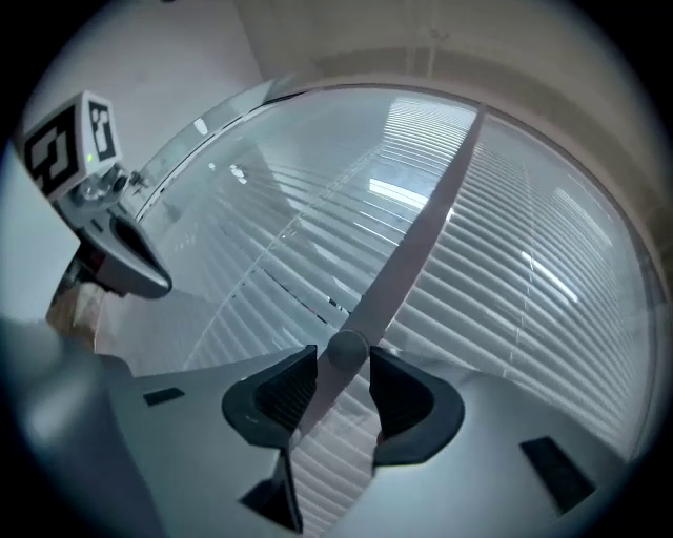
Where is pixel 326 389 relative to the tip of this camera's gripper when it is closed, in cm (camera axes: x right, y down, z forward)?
(-0.3, 5.4, 1.1)

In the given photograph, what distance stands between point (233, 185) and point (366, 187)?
1.013 ft

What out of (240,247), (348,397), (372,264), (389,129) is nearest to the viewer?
(348,397)

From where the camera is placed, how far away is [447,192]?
0.17 m

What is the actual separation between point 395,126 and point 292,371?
0.47 m

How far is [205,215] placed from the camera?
28.4 cm

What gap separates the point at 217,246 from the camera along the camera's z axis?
22.9cm

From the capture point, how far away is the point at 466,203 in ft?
0.54

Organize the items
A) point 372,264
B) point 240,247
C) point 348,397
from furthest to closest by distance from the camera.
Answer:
point 240,247 → point 372,264 → point 348,397

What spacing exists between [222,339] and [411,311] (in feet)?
0.70

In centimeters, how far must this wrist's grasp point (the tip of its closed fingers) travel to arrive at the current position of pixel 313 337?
3.9

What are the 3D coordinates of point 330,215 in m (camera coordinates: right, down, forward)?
(-0.010, -0.067, 0.201)

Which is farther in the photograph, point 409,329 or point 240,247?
point 240,247

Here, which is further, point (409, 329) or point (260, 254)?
point (260, 254)

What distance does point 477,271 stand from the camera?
0.13 m

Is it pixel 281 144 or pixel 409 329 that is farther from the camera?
pixel 281 144

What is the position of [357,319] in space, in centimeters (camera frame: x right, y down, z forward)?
(1.7, 4.6, 13.4)

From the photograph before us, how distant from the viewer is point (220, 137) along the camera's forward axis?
23.54 inches

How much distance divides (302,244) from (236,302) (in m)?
0.11

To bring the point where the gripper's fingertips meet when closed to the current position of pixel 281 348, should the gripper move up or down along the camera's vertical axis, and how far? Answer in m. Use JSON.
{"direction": "down", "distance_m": 0.028}

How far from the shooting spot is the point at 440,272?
139mm

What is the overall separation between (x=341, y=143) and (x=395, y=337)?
1.191 ft

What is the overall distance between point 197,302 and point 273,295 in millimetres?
143

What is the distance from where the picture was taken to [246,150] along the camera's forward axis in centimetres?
39.7

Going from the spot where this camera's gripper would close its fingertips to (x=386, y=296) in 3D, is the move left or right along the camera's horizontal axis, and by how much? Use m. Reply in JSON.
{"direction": "right", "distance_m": 0.050}

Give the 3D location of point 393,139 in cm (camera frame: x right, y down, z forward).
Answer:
(11.4, -26.1, 26.2)

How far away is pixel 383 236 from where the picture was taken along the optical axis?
17.1 cm
